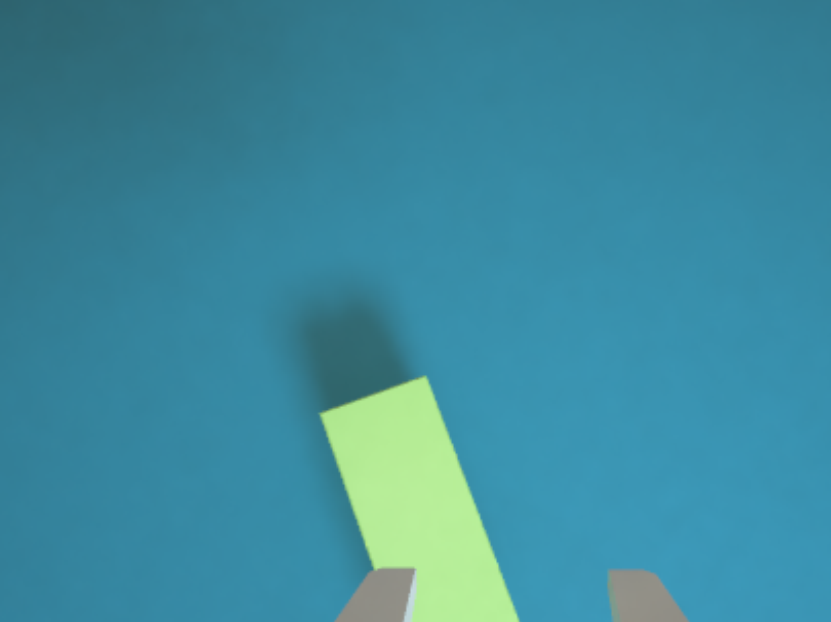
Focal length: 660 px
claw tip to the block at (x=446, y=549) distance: 0.098 m
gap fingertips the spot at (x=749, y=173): 0.250 m
